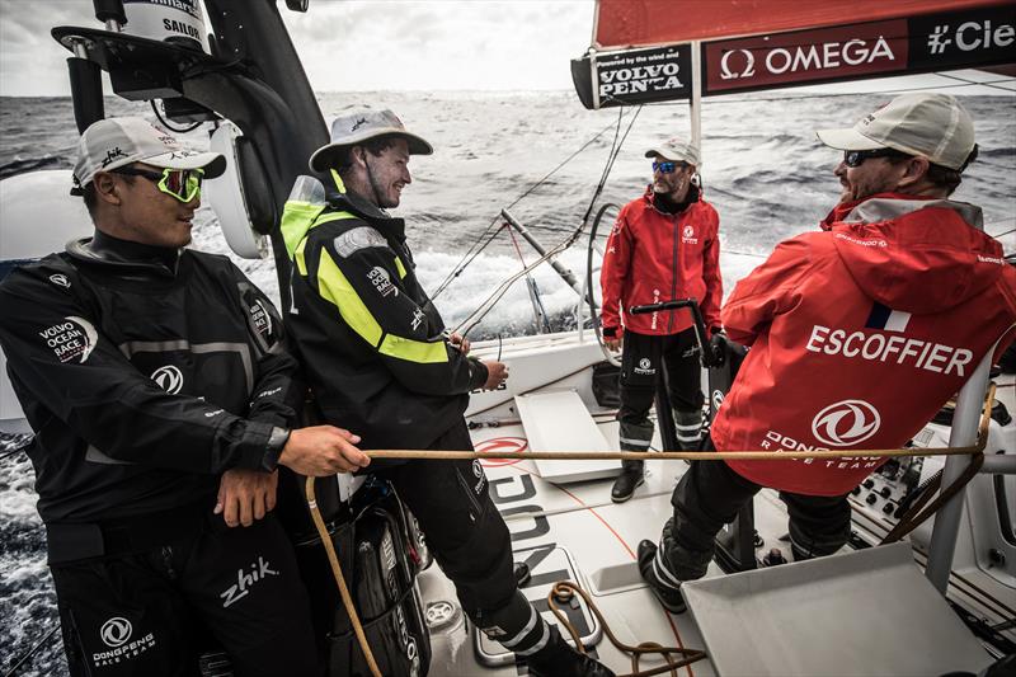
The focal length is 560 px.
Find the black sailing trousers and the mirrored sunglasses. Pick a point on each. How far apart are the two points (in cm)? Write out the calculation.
Black sailing trousers: at (191, 606), depth: about 99.6 cm
Mirrored sunglasses: at (170, 180), depth: about 99.4 cm
Offset across the image: about 75.7 cm
Depth offset = 99.6 - 99.4 = 0.2 cm
Distance = sqrt(offset across the image^2 + depth offset^2) = sqrt(75.7^2 + 0.2^2) = 75.7 cm
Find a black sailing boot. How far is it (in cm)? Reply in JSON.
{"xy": [564, 661], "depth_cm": 131.5}
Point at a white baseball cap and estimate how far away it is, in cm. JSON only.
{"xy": [912, 130], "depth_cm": 102.1}
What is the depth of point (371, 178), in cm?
119.4
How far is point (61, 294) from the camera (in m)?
0.872
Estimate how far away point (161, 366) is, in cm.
94.8
